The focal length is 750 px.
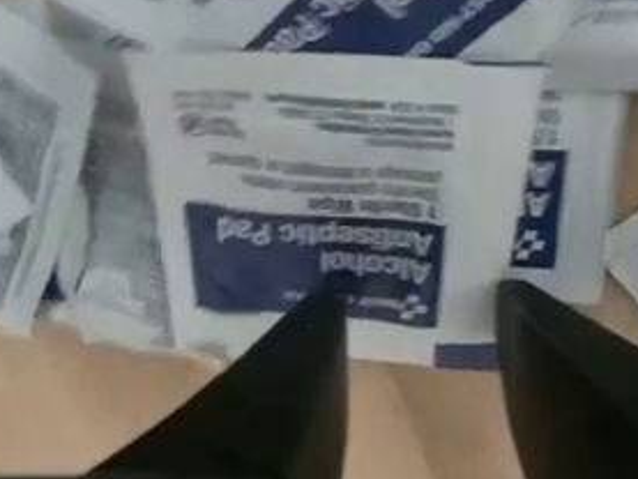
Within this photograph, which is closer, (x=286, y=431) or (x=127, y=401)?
(x=286, y=431)

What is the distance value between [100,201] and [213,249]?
2.0cm

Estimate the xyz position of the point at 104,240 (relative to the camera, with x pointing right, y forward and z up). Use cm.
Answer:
(-3.3, 12.0, 0.0)

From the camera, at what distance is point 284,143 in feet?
0.33

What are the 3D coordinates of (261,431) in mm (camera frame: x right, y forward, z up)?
(-5, 65, -16)

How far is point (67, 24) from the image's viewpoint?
107 millimetres

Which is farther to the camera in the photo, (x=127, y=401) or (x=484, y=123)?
(x=127, y=401)

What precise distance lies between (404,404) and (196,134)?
54 millimetres

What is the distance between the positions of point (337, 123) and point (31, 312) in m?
0.06

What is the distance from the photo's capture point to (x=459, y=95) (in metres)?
0.09

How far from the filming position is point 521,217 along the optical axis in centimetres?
9.9

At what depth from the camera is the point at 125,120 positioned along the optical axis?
0.363 ft

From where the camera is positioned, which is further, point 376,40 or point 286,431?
point 376,40

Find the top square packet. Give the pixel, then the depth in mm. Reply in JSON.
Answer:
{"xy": [395, 325], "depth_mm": 109}

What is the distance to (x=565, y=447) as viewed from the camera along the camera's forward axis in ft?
0.26

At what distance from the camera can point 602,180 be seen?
0.316ft

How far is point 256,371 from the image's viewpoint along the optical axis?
0.08 meters
